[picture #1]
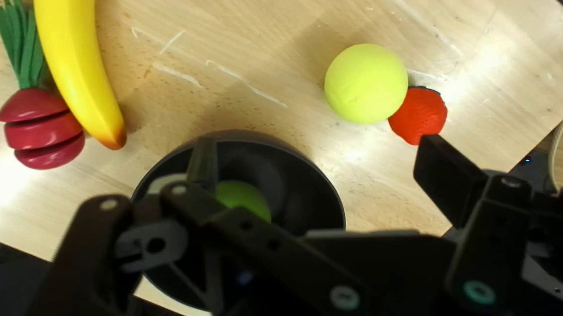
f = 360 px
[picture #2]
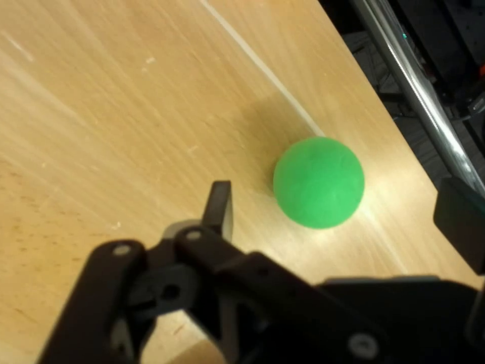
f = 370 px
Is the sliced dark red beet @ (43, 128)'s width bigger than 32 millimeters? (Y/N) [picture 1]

N

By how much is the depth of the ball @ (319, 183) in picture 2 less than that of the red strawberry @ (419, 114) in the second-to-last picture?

58 millimeters

